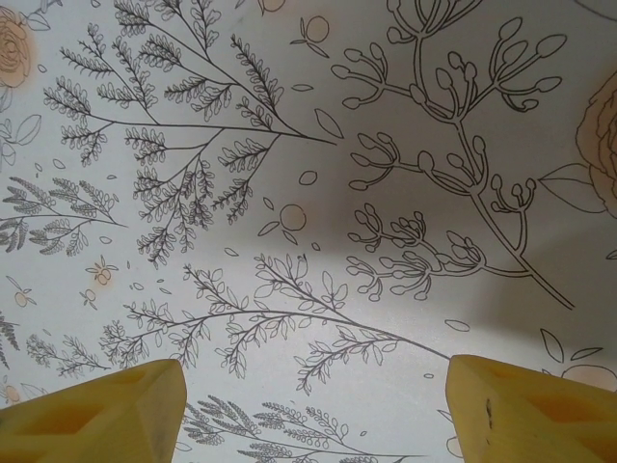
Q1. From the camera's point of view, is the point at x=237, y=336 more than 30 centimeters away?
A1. No.

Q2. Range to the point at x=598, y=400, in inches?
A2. 2.6 inches.

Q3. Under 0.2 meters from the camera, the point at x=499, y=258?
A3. Yes.

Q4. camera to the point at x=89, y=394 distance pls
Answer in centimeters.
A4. 7.2 centimeters.

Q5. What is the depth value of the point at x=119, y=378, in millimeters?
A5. Roughly 79 millimeters.

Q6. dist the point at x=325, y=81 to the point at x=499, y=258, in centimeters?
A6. Around 6.9 centimeters, point to point.

